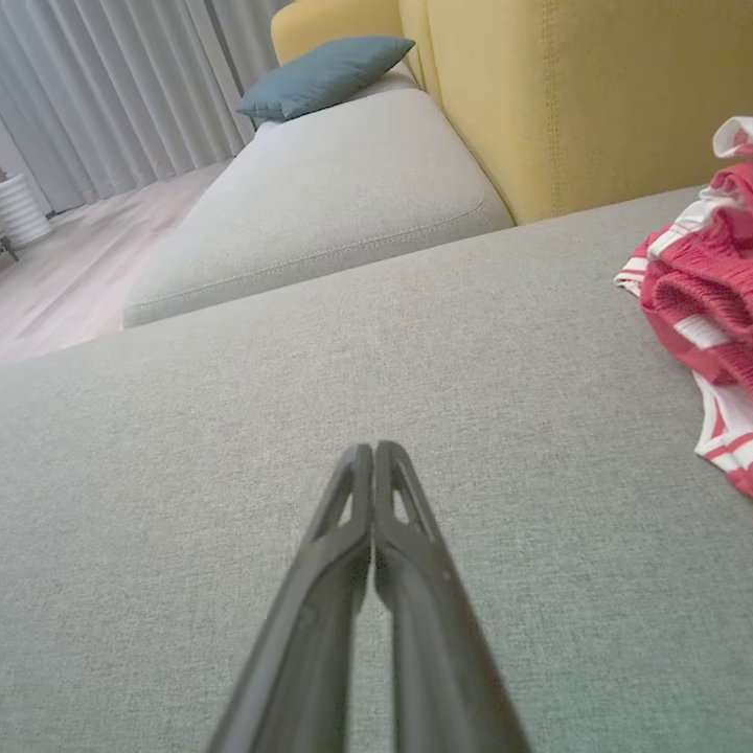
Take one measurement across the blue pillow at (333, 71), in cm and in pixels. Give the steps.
Physical size ≈ 52.3 cm
Opposite edges: (249, 115), (400, 37)
Apparent size = √((400 - 249)² + (115 - 37)²) = 170 px
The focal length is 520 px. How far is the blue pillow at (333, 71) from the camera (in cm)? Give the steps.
Distance from the camera = focal length · physical size / apparent size = 520 · 52.3 / 170 = 160.0 cm
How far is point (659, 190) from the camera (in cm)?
53.3
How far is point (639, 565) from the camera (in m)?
0.19
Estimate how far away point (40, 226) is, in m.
3.09
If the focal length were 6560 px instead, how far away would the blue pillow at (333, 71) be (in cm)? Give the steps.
Distance from the camera = focal length · physical size / apparent size = 6560 · 52.3 / 170 = 2018.2 cm
